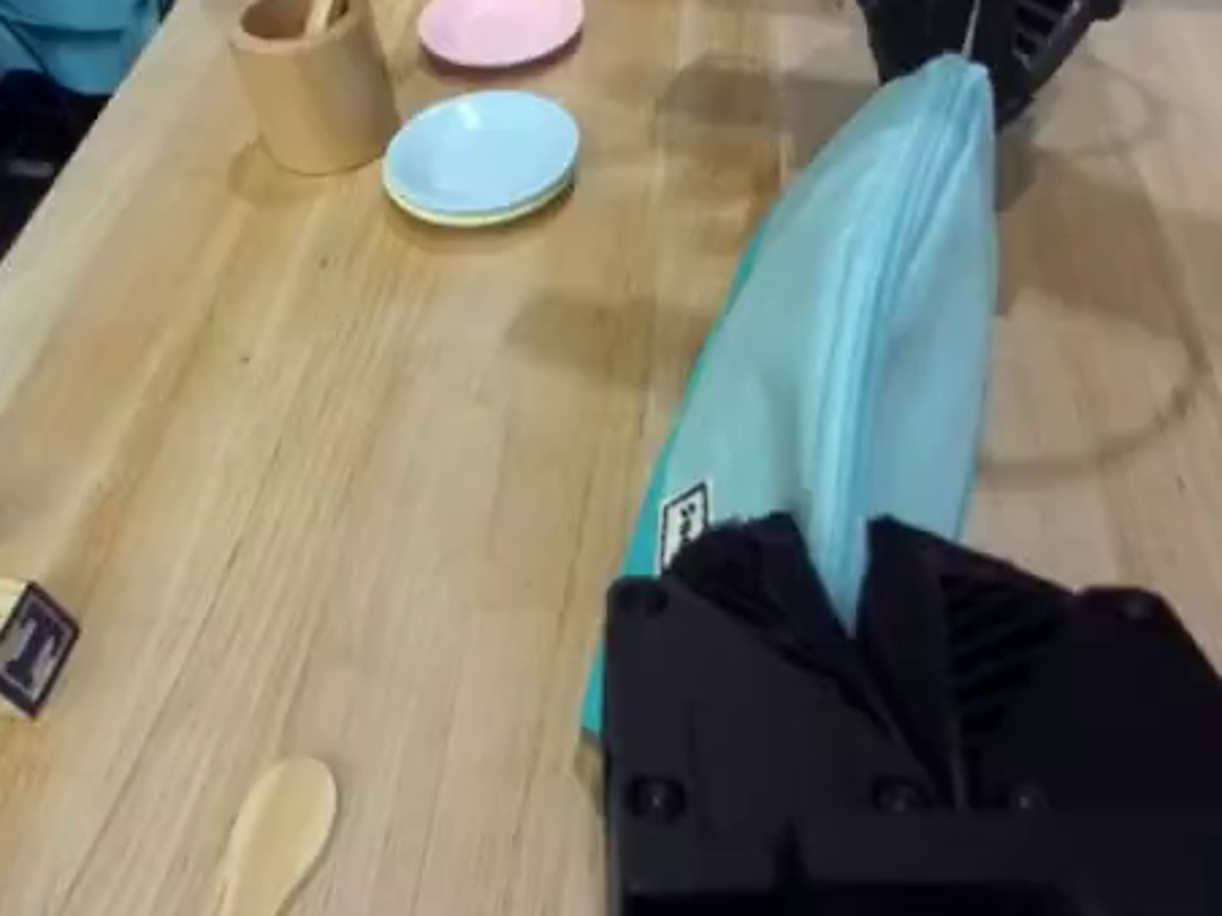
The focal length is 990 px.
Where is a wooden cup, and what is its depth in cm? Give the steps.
Location: (315, 77)
Edge pixels: (247, 96), (383, 61)
Apparent size = sqrt((383 - 247)^2 + (96 - 61)^2) = 140 px
Real size ≈ 5.7 cm
Distance = focal length * real size / apparent size = 990 * 5.7 / 140 = 40.3 cm
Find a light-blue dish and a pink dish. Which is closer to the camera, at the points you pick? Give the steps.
Light-blue dish: at (483, 147), depth ≈ 40.8 cm
Pink dish: at (502, 20), depth ≈ 47.5 cm
Depths: 40.8 < 47.5
Closer to the camera: light-blue dish
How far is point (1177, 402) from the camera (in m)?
0.313
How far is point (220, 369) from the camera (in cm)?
35.5
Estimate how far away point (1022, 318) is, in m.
0.340
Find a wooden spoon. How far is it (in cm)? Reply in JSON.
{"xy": [285, 817], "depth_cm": 25.1}
